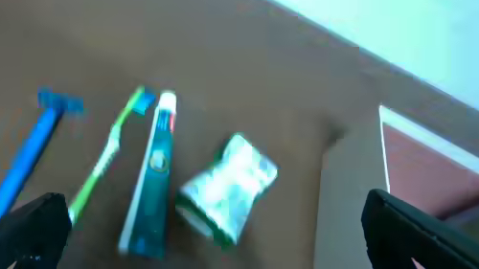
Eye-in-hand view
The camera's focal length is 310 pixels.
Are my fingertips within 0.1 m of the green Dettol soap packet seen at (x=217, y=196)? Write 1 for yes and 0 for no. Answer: 0
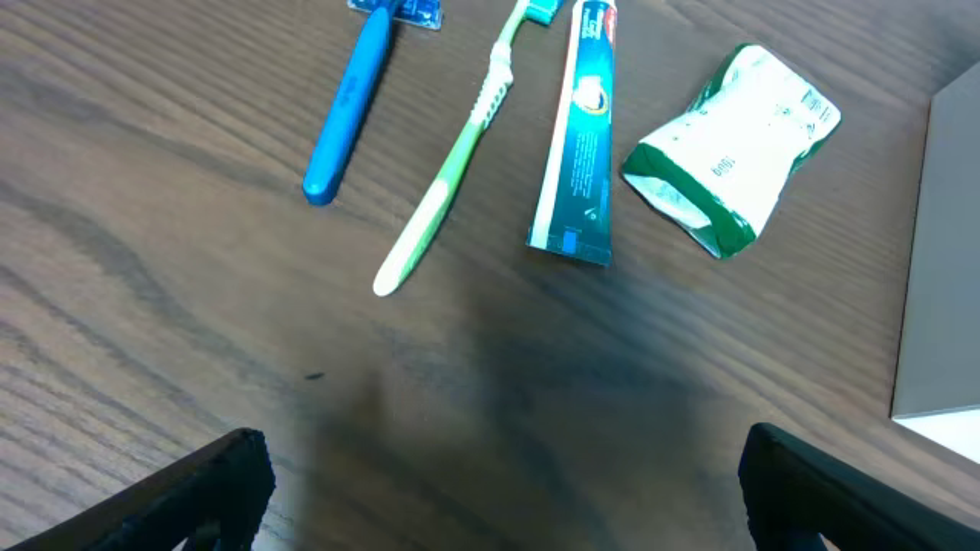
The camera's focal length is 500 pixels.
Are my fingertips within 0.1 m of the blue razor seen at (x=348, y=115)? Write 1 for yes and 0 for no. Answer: 0
